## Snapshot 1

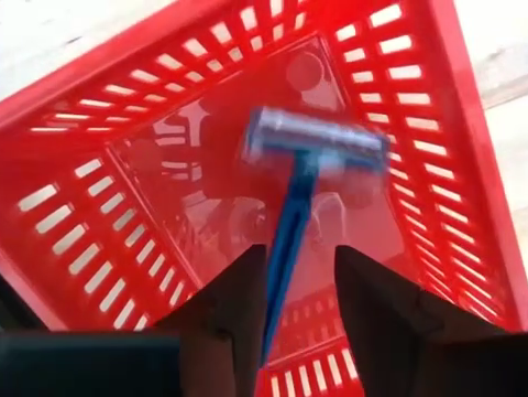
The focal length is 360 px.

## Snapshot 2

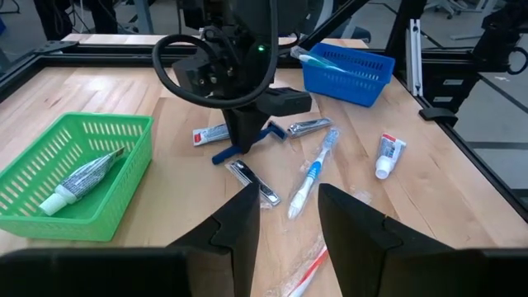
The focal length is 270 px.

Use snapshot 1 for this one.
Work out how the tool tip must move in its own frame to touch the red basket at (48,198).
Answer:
77 mm left, 19 mm up, 4 mm forward
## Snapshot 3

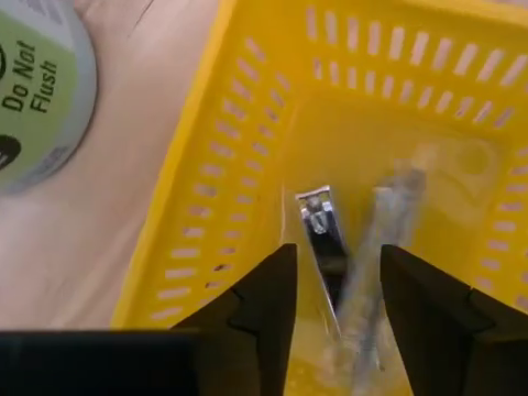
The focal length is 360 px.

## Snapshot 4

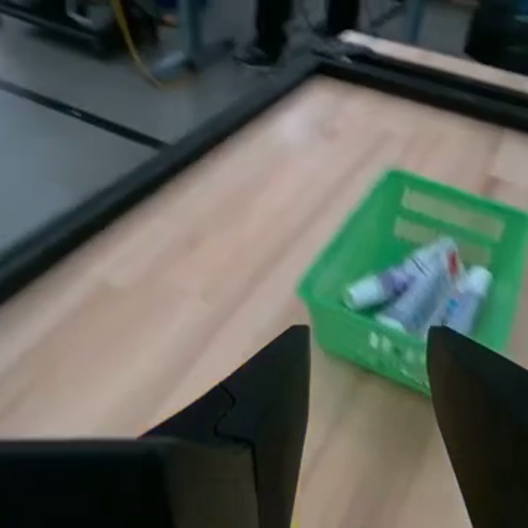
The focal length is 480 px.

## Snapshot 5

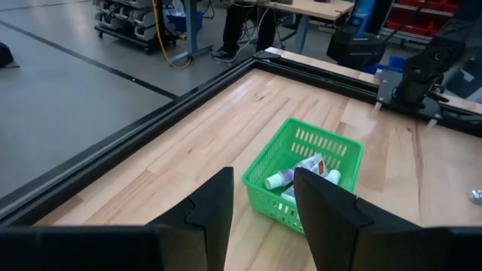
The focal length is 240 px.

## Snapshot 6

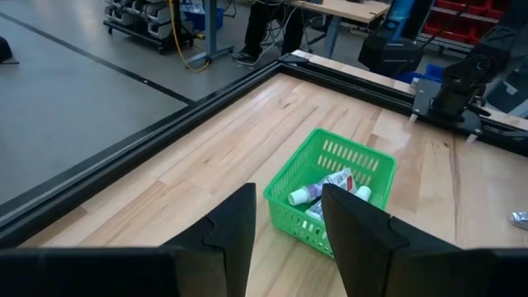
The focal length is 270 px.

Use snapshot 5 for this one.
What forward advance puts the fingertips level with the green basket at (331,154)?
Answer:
230 mm
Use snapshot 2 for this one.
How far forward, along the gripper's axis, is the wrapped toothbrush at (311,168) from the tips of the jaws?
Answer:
218 mm
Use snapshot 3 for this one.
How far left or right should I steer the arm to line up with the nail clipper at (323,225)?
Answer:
5 mm left
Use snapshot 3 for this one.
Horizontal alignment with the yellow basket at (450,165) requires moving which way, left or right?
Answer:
right
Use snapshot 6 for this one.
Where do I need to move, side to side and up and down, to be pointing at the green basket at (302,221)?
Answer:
25 mm right, 99 mm down
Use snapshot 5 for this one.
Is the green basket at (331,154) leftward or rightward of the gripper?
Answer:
right
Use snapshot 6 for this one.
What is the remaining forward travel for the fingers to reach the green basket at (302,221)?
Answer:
126 mm
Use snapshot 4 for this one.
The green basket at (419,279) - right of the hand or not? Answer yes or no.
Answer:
yes
